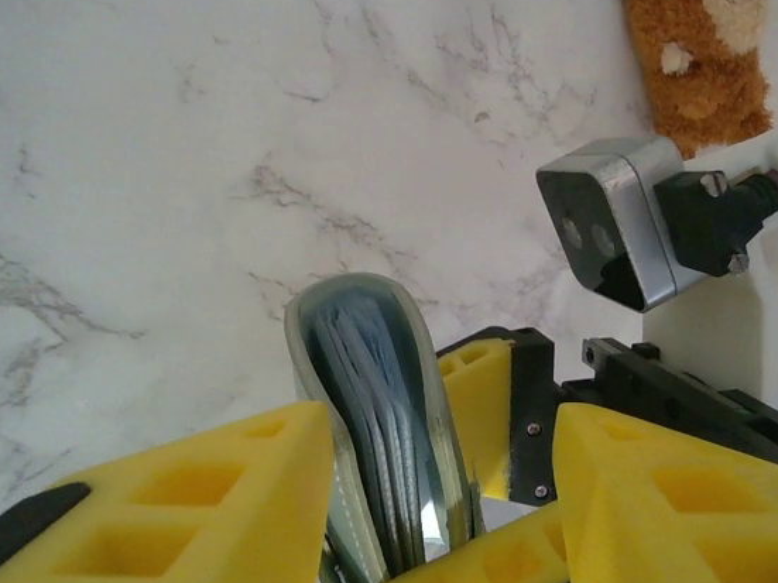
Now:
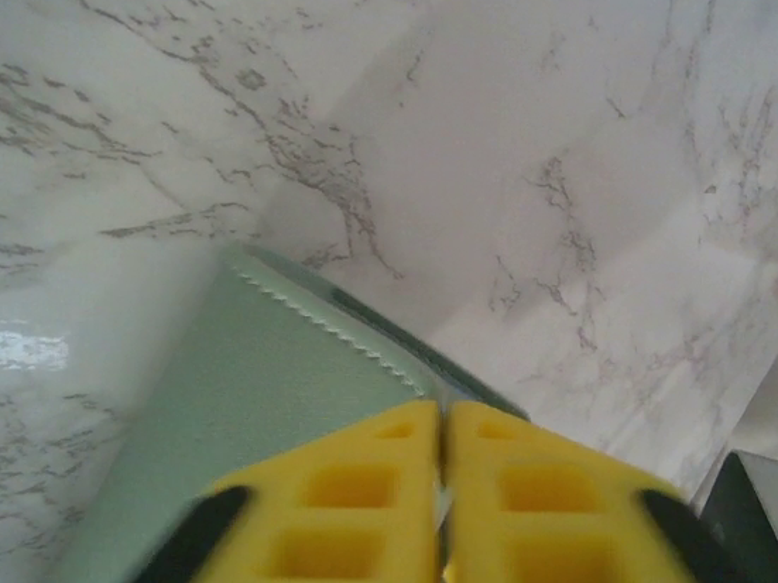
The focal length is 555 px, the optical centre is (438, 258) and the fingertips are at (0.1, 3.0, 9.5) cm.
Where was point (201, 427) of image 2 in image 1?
out of view
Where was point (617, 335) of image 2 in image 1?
[457, 281]
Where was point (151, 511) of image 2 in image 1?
out of view
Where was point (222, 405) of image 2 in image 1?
out of view
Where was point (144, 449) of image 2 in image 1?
out of view
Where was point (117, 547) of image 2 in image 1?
out of view
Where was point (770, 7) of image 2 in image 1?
out of view
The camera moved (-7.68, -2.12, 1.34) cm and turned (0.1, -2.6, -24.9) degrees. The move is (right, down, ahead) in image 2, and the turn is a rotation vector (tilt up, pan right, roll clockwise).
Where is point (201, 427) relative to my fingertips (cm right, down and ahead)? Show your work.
In image 1: out of view, so can't triangulate
Estimated depth ≈ 11.6 cm
Right of the camera = (x − centre x) × depth / focal length = (201 − 438) × 11.6 / 555 = -5.0 cm
Down from the camera = (y − centre y) × depth / focal length = (427 − 258) × 11.6 / 555 = 3.5 cm
Offset = (right, down, depth) − fingertips = (-5.0, 3.5, 11.6) − (0.1, 3.0, 9.5) = (-5.1, 0.5, 2.1) cm
Between the fingers? no
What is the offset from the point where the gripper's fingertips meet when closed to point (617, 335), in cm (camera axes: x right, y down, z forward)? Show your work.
In image 1: (457, 281)
Lens distortion: small
With the camera's turn undone = (457, 281) rotated by (-0.1, 2.6, 24.9) degrees = (470, 293)
Shift in x = 470 − 617 = -147 px
Pixels from centre = 470 − 438 = 32 px
Depth = (focal length × move right − pixels from centre × move ahead) / shift = (555 × (-7.68) − 32 × 1.34) / (-147) = (-4262.4 − 42.88) / (-147) = -4305.28 / (-147) = 29.3 cm
Right of the camera = (x − centre x) × depth / focal length = (617 − 438) × 29.3 / 555 = 9.4 cm
Down from the camera = (y − centre y) × depth / focal length = (335 − 258) × 29.3 / 555 = 4.1 cm
Offset = (right, down, depth) − fingertips = (9.4, 4.1, 29.3) − (0.1, 3.0, 9.5) = (9.3, 1.1, 19.8) cm
Between the fingers? no
